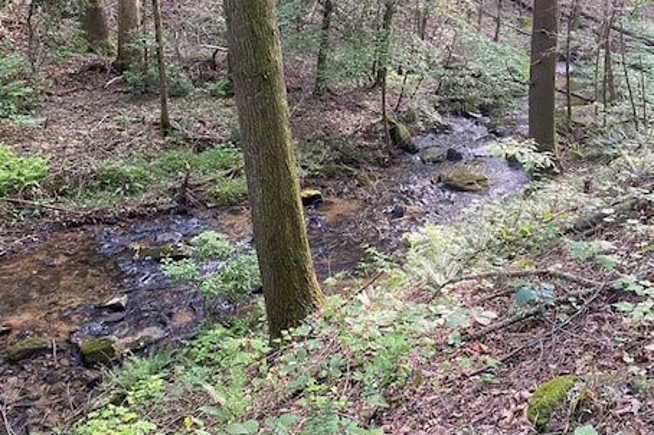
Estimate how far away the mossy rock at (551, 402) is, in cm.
287.2
